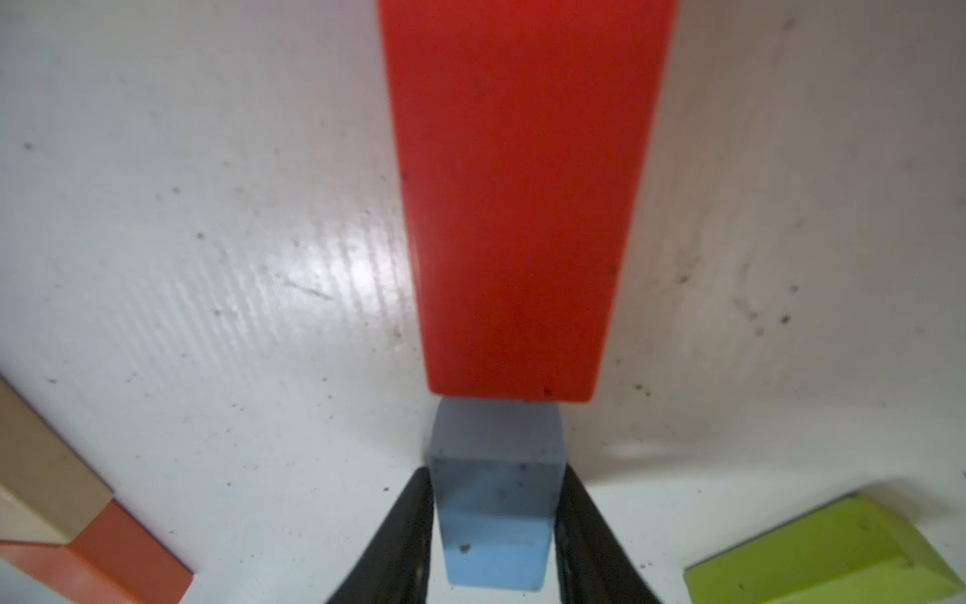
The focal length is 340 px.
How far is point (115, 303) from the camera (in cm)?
7.1
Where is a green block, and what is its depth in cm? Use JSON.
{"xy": [850, 554], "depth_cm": 8.9}
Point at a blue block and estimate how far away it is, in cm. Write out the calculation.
Pixel: (498, 458)
Endpoints: (434, 490), (558, 498)
Span in pixels = √((558 - 434)² + (498 - 490)²) = 124 px
True span ≈ 2.9 cm
Distance from the camera = focal length × true span / span in pixels = 340 × 2.9 / 124 = 8.0 cm
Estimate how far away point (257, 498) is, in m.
0.106
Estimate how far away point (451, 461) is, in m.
0.076
